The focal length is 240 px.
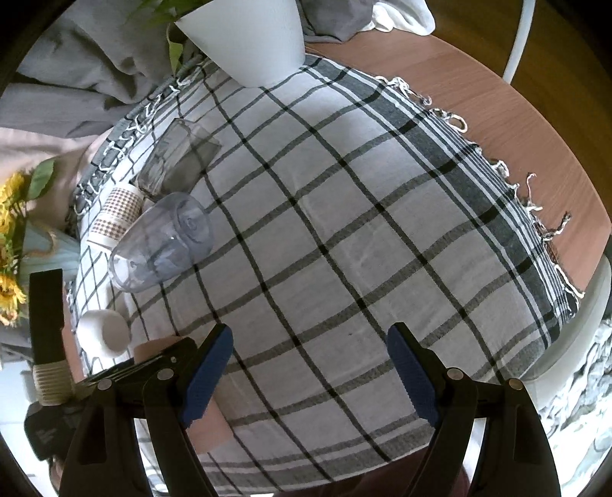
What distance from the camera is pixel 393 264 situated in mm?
173

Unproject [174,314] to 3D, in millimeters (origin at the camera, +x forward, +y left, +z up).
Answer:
(222, 147, -57)

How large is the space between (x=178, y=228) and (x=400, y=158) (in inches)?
7.79

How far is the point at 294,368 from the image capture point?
180mm

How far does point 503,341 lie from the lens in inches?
5.36

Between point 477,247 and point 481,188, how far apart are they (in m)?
0.056

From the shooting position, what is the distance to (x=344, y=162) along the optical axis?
0.197 m

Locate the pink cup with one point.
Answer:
(208, 424)

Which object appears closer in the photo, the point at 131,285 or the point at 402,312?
the point at 402,312

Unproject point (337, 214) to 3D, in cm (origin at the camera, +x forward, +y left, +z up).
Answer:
(19.1, -2.4, 4.0)

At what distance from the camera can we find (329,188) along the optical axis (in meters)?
0.197

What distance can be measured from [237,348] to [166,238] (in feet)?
0.372

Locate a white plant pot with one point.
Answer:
[244, 34]

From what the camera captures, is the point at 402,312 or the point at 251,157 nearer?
the point at 402,312

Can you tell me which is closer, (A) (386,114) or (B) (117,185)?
(A) (386,114)

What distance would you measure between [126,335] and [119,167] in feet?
1.054

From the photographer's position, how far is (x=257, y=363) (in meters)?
0.189

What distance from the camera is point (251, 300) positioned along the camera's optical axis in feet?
0.657

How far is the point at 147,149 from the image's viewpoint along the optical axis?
29.6 cm
